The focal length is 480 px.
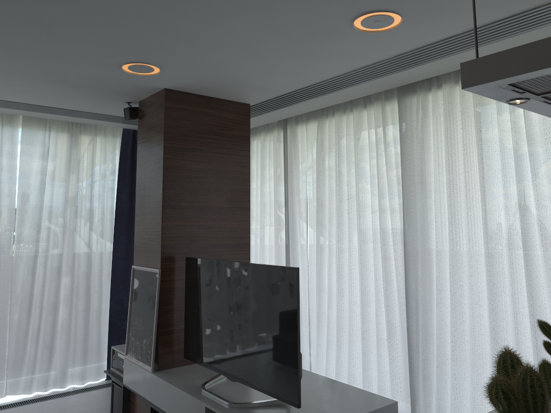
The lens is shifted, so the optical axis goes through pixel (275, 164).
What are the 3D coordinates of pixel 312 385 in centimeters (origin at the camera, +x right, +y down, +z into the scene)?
(23, 140, 302)

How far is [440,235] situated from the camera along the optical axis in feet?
11.0

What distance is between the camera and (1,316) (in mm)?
4222

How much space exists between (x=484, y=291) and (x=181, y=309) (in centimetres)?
210

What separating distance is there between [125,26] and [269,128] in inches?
104

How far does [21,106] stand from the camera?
162 inches

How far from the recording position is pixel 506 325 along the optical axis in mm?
2956

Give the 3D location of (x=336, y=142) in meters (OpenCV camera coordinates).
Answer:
(0.53, -0.19, 4.19)

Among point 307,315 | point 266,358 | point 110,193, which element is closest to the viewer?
point 266,358

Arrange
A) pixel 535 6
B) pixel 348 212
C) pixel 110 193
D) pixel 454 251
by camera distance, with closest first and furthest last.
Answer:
1. pixel 535 6
2. pixel 454 251
3. pixel 348 212
4. pixel 110 193

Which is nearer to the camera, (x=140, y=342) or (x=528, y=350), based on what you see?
(x=528, y=350)

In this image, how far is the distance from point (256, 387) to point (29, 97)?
2.85 m

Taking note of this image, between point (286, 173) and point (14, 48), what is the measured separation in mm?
2668

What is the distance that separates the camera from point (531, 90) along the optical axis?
42.0 inches

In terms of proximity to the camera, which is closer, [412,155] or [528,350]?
[528,350]

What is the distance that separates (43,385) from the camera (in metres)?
4.36

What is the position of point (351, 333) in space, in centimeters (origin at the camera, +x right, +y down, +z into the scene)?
(63, 140, 392)

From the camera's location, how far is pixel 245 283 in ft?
9.34

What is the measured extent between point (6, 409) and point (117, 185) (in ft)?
7.12

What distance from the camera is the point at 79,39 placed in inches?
105

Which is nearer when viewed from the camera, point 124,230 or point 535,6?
point 535,6

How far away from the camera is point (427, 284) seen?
3.37 meters

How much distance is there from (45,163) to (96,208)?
0.68 meters
